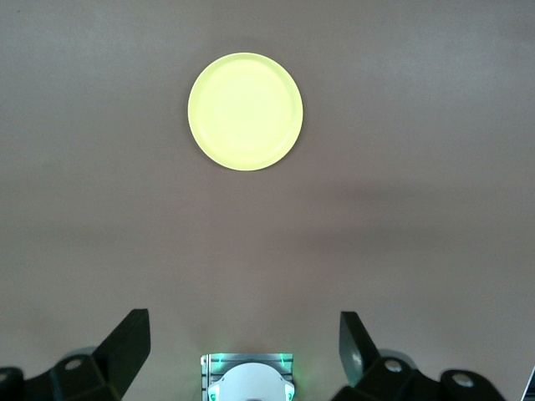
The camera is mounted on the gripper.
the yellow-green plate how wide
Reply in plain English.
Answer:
Just about 0.183 meters.
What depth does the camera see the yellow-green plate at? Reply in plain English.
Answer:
I'd estimate 0.530 meters.
